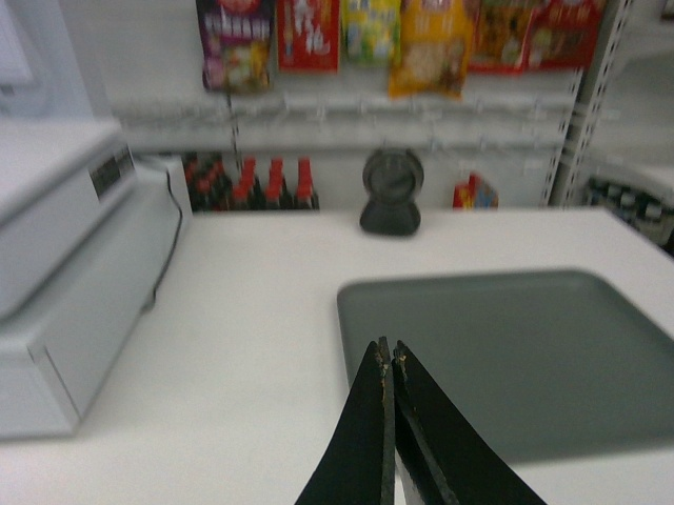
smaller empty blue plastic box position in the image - Not in this picture
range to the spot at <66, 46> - 50.4 cm
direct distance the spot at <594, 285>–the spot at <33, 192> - 61.0 cm
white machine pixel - <74, 274>
